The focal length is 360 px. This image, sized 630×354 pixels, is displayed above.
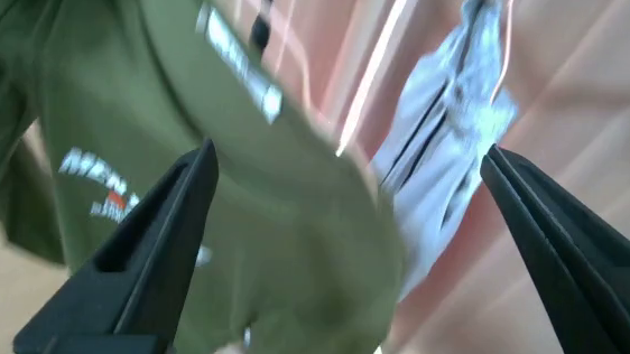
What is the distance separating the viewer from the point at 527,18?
0.46 m

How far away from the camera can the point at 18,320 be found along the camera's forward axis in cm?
95.5

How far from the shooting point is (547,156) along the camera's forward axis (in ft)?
1.74

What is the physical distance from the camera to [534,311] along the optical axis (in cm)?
67.8

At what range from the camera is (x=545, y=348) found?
2.323 feet

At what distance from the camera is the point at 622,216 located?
1.662 ft

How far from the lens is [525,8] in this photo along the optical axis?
45.4 cm
